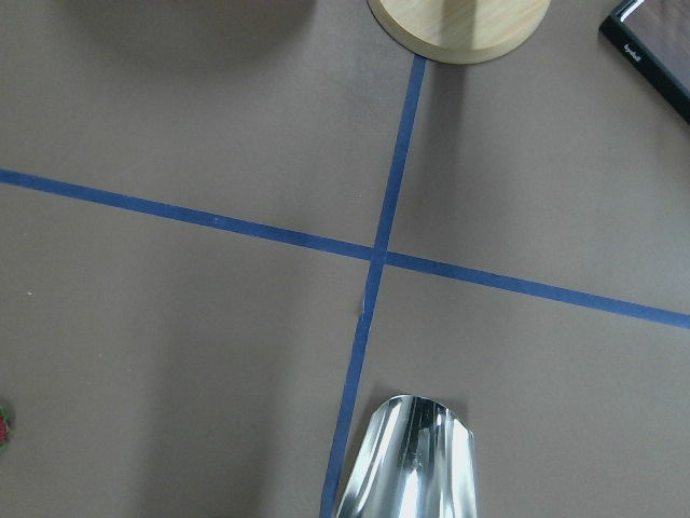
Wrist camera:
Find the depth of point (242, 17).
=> Roughly 38.1 centimeters.
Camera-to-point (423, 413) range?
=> Roughly 35.0 centimeters.
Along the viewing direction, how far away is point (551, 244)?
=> Roughly 37.3 centimeters.
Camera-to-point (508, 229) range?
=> Roughly 37.3 centimeters.
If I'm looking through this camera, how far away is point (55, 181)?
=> Roughly 36.5 centimeters.
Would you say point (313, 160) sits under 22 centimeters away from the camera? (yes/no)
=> No.
